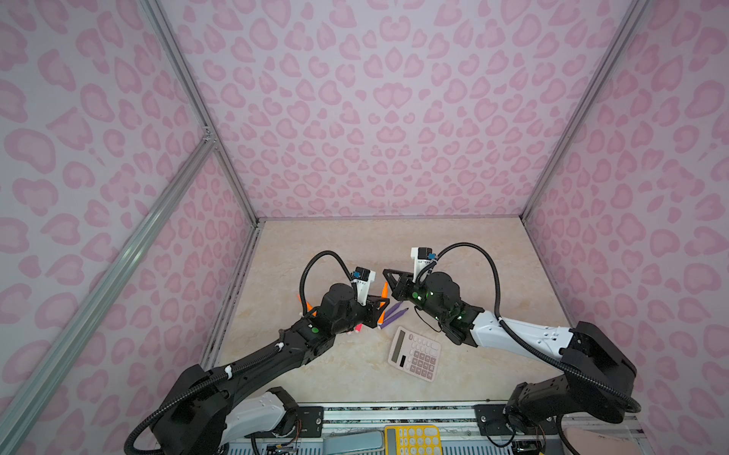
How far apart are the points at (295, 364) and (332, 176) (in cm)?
74.2
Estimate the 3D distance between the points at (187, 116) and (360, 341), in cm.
86.1
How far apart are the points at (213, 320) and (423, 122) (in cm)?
98.8
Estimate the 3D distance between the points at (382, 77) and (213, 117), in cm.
55.5
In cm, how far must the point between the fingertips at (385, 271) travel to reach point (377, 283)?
7.6
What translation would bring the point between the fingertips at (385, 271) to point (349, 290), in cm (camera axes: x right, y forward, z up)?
-8.7, -15.1, -2.6
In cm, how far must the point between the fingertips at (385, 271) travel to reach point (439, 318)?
20.4
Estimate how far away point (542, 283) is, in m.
1.040
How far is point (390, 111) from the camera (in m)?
0.925
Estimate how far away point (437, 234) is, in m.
1.178
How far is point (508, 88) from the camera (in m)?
0.872
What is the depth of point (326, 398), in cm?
79.7
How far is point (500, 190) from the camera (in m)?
1.166
